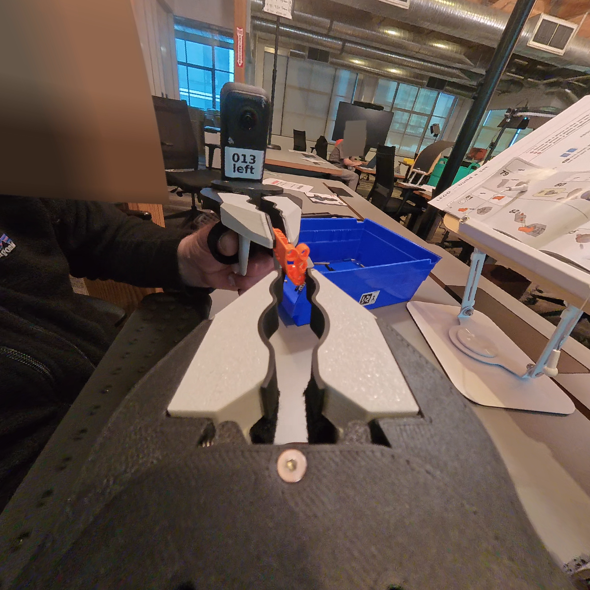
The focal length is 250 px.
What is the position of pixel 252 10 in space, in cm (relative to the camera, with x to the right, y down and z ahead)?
(-79.6, -528.3, 459.8)

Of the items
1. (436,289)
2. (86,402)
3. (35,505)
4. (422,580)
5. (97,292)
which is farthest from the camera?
(97,292)

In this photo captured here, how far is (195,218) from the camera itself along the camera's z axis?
237.5 centimetres

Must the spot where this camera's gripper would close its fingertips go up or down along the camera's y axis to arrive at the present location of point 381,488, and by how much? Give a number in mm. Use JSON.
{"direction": "down", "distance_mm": 51}

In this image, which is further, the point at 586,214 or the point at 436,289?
the point at 436,289

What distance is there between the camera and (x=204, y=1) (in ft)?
14.103

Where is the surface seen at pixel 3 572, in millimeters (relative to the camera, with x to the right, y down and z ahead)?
(-167, 159, 142)

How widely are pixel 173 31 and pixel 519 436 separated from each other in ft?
22.557

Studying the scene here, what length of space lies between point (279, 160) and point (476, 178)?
1526mm

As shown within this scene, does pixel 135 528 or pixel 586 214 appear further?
pixel 586 214

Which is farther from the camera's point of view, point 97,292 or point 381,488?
point 97,292

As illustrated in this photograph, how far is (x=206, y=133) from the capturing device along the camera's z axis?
188.20 inches

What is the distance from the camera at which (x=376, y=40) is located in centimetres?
460.6

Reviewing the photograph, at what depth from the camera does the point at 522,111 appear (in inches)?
66.61

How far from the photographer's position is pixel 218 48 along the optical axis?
195.21 inches

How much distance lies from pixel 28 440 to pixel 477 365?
0.513m

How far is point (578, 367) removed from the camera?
40.8cm

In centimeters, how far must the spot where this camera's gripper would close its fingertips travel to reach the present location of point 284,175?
172.3

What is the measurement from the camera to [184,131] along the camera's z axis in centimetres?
221.9

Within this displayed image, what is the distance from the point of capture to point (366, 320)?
0.309ft

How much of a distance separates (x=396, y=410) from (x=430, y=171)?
10.966ft

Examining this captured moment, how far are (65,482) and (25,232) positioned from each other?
0.225 metres

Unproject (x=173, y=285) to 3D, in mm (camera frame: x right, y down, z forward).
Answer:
(-165, -13, 337)

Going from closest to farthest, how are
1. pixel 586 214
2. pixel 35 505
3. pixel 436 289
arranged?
pixel 35 505 < pixel 586 214 < pixel 436 289

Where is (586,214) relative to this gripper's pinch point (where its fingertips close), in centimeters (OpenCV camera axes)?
(33.3, -7.7, 13.1)

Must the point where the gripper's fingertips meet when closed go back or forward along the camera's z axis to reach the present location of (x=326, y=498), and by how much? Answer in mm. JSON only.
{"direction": "back", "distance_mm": 107}

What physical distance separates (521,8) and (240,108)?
3.549ft
